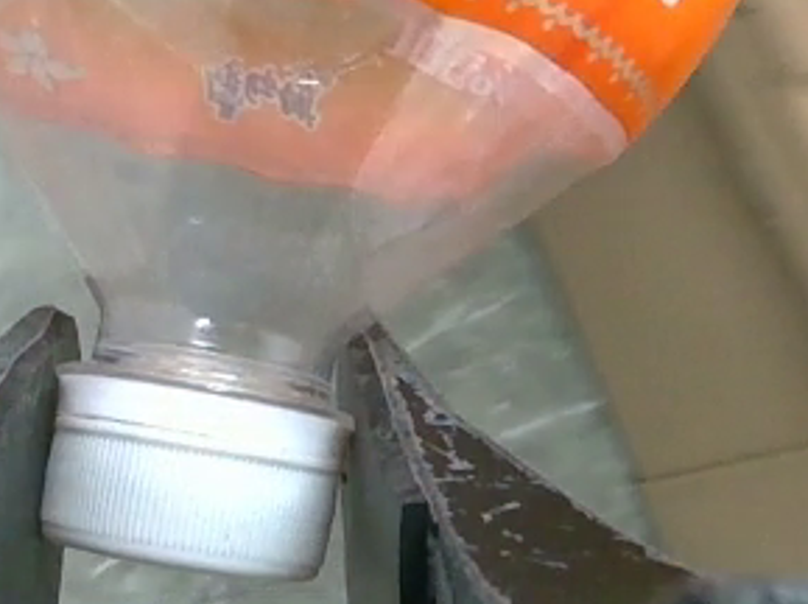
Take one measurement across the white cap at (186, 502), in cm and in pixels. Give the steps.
Actual size ≈ 1.6 cm
Endpoints: (175, 567), (206, 393)
Size in pixels = √((206 − 175)² + (567 − 393)²) = 177 px
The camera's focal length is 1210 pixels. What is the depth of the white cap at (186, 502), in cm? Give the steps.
Distance = focal length × actual size ÷ size in pixels = 1210 × 1.6 ÷ 177 = 10.9 cm
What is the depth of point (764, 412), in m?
0.337
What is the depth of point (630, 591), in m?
0.070
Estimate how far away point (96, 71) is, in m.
0.117
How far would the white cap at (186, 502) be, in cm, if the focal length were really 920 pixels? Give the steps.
Distance = focal length × actual size ÷ size in pixels = 920 × 1.6 ÷ 177 = 8.3 cm
